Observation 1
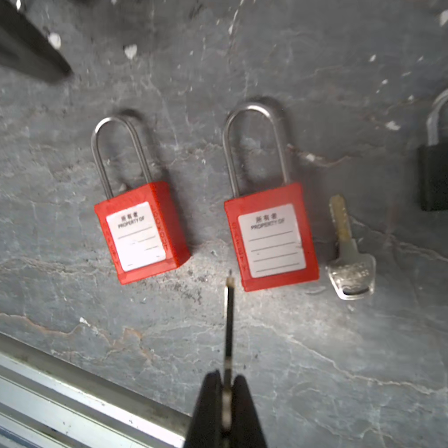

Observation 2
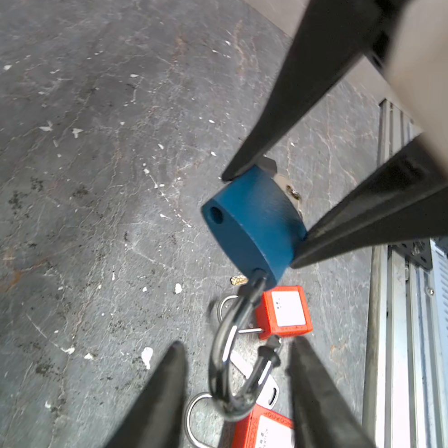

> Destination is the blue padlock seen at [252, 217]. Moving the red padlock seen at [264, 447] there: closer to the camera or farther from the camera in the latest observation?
Closer.
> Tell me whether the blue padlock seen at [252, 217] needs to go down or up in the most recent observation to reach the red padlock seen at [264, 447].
Down.
